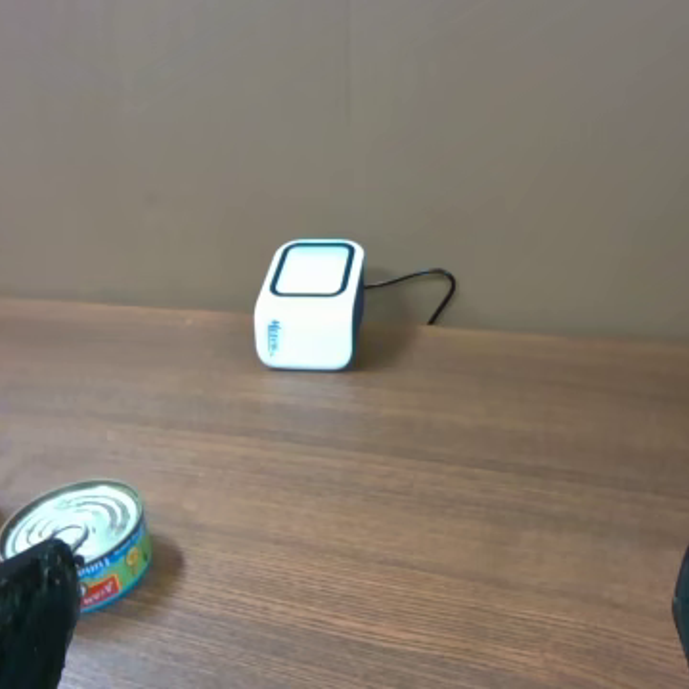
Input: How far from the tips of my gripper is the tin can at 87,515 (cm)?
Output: ~29.9 centimetres
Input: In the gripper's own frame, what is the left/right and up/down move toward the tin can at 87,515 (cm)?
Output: 16.1 centimetres to the left; 15.7 centimetres down
